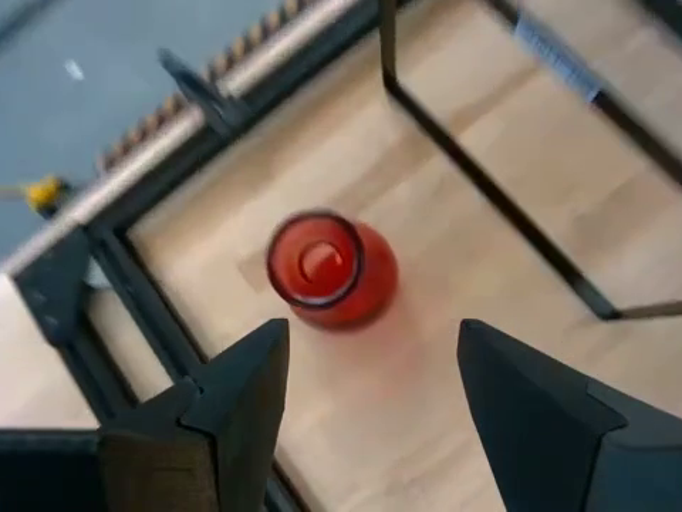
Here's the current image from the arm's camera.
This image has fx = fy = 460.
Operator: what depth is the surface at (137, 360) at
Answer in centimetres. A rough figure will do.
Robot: 30 cm.
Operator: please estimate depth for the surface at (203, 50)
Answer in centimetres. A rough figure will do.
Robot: 131 cm.
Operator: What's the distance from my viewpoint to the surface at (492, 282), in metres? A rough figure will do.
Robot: 0.28 m.
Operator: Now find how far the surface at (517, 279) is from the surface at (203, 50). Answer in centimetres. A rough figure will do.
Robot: 129 cm.
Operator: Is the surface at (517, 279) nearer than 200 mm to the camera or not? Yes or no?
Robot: No.
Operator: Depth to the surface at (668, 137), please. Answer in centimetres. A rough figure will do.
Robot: 28 cm.
